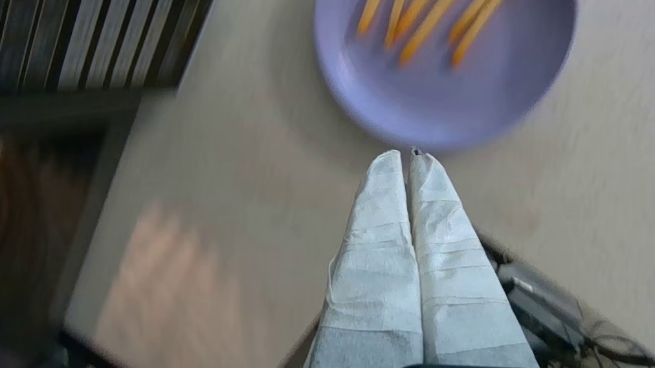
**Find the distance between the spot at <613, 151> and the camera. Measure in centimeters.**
Around 32.9 centimetres.

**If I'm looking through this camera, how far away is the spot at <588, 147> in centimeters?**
Around 33.3 centimetres.

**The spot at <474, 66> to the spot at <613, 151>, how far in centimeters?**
Around 13.9 centimetres.

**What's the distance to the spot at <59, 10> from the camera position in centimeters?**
Around 23.0 centimetres.

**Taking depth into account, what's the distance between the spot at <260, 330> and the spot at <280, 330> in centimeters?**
Around 2.3 centimetres.

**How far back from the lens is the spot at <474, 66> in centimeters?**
Around 33.9 centimetres.

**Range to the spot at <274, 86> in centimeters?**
Around 37.1 centimetres.

